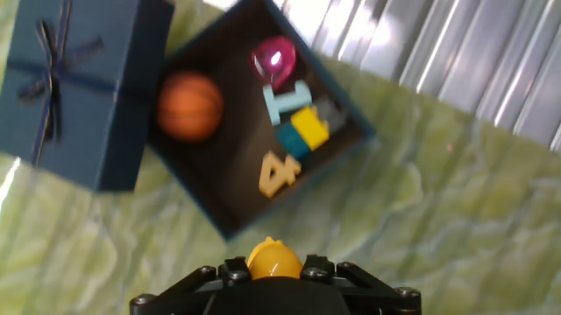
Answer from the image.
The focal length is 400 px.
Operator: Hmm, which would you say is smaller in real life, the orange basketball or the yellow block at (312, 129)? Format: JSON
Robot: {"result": "yellow block"}
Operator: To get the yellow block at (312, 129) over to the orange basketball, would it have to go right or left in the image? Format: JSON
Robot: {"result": "left"}
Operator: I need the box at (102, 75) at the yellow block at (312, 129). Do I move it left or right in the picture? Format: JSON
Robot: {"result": "right"}
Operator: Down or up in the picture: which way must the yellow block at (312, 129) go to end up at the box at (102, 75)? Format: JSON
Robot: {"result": "up"}
